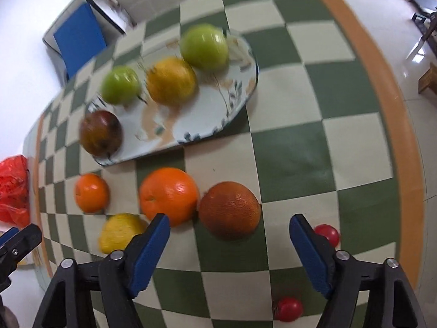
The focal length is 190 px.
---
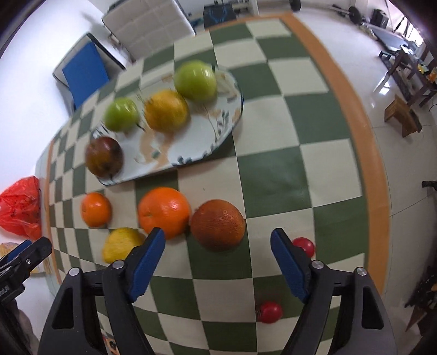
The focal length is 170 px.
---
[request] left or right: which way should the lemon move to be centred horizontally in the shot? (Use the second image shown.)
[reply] right
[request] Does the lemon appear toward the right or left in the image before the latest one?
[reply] left
